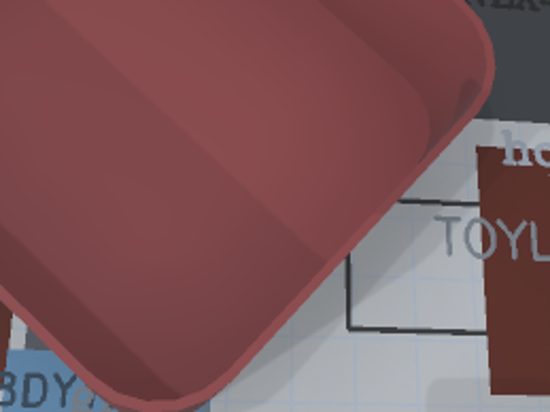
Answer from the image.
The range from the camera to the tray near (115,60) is 0.244 metres.
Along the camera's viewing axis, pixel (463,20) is 0.213 metres out.
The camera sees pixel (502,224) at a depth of 0.250 metres.
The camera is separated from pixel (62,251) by 0.228 metres.
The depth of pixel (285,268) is 0.235 metres.
